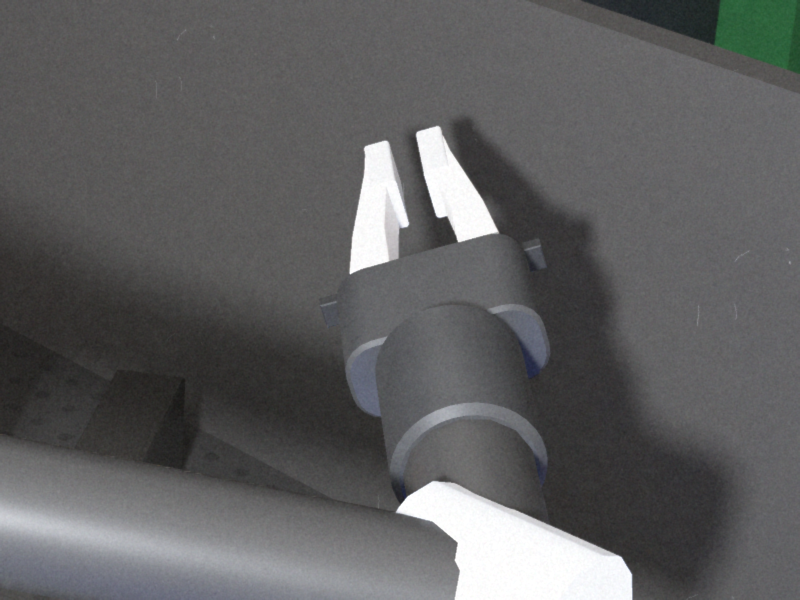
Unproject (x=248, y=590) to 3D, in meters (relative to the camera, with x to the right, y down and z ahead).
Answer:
(-0.045, 0.086, 0.700)

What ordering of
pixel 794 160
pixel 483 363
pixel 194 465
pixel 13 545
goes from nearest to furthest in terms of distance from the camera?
pixel 13 545, pixel 483 363, pixel 794 160, pixel 194 465

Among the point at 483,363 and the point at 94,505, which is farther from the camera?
the point at 483,363

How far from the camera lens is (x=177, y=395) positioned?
1177mm

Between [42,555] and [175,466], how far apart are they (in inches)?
19.99

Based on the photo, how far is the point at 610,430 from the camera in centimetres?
106.5

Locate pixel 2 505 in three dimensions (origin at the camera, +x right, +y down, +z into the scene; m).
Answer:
(-0.115, 0.059, 0.685)

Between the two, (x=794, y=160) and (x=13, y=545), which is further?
(x=794, y=160)

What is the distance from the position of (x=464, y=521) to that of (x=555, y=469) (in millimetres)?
374

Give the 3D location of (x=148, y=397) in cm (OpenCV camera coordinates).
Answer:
(-12.4, 4.8, 117.0)

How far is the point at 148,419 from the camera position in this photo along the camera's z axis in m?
1.150

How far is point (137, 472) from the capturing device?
70.4cm

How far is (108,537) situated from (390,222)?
284 mm

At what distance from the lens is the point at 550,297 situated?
1.066m

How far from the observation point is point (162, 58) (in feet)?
3.926

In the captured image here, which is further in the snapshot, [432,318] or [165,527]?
[432,318]

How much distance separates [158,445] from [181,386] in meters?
0.050

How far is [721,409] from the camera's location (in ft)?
3.341

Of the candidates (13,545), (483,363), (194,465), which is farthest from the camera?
(194,465)

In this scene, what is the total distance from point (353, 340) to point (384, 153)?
0.462 ft

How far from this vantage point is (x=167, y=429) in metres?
1.161

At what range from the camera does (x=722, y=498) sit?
3.386ft

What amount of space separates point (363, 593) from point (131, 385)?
492mm
